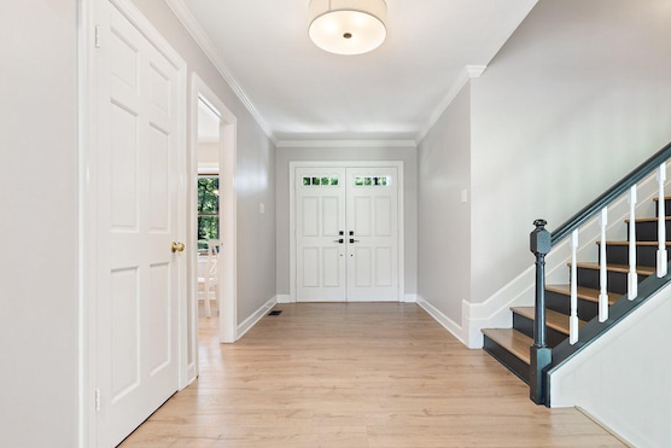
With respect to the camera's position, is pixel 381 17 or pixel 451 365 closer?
pixel 381 17

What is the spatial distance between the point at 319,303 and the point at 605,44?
4385mm

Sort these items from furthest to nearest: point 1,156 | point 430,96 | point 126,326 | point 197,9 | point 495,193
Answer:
point 430,96 → point 495,193 → point 197,9 → point 126,326 → point 1,156

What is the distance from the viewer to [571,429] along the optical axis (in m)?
1.76

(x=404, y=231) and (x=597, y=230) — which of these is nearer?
(x=597, y=230)

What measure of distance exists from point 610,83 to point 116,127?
373cm

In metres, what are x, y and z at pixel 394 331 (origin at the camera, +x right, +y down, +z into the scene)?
(0.61, 1.11, 3.79)

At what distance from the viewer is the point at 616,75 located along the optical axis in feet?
10.4

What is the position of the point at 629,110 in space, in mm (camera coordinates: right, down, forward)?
(2551, -981, 3169)

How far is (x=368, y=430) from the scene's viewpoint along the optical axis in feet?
5.90

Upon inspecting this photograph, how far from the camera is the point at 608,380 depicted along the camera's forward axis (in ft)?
6.46

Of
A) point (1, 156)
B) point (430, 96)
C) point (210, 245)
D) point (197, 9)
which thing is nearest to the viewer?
point (1, 156)

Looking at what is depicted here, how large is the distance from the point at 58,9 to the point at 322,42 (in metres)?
1.29

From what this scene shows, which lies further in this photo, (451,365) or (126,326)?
(451,365)

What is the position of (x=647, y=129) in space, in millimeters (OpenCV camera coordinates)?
(2710, -814, 3158)

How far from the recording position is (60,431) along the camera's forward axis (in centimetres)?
135

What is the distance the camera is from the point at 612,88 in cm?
317

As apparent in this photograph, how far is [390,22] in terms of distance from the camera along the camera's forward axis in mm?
2472

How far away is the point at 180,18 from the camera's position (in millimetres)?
2392

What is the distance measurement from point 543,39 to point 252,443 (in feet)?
12.0

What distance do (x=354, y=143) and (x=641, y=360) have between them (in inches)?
172

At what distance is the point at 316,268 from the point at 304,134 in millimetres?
1965

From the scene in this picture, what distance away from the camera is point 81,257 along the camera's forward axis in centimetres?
147
